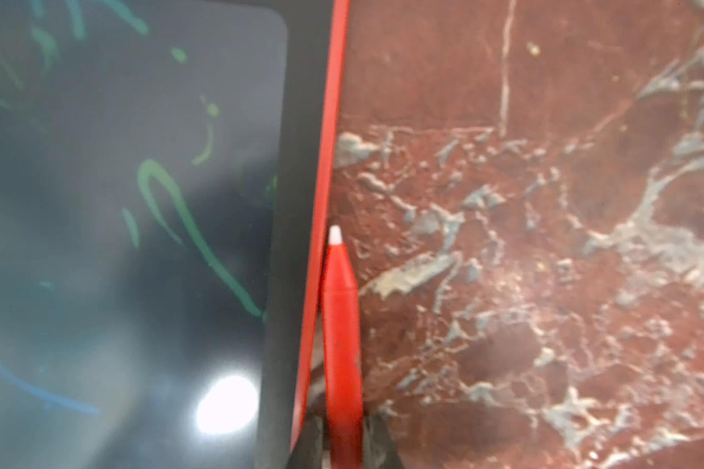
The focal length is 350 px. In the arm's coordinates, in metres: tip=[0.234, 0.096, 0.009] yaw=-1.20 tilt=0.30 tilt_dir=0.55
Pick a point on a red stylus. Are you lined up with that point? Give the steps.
Red stylus: pixel (339, 292)
Where the gripper would land: (341, 434)
Offset right in the picture ≈ -0.001 m
Offset up in the picture ≈ 0.039 m
Picture right, in the arm's axes = (cos(yaw), sin(yaw)) = (cos(-1.20), sin(-1.20)) = (0.362, -0.932)
Picture up, in the arm's axes = (-sin(yaw), cos(yaw)) = (0.932, 0.362)
Move = offset right × picture right + offset up × picture up = -0.001 × (0.362, -0.932) + 0.039 × (0.932, 0.362) = (0.036, 0.015) m
New position = tip + move = (0.234, 0.096) + (0.036, 0.015) = (0.270, 0.111) m
Length of the move = √(0.036² + 0.015²) = 0.039 m
Lined up (within 0.02 m)? 0.039 ≥ 0.02, so no
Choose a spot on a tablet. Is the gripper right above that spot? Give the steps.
Tablet: pixel (93, 86)
Where the gripper would land: (341, 434)
Offset right in the picture ≈ -0.055 m
Offset up in the picture ≈ 0.082 m
Picture right, in the arm's axes = (cos(yaw), sin(yaw)) = (cos(-1.20), sin(-1.20)) = (0.362, -0.932)
Picture up, in the arm's axes = (-sin(yaw), cos(yaw)) = (0.932, 0.362)
Move = offset right × picture right + offset up × picture up = -0.055 × (0.362, -0.932) + 0.082 × (0.932, 0.362) = (0.057, 0.081) m
New position = tip + move = (0.234, 0.096) + (0.057, 0.081) = (0.291, 0.177) m
Length of the move = √(0.057² + 0.081²) = 0.099 m
Lined up (within 0.02 m)? 0.099 ≥ 0.02, so no
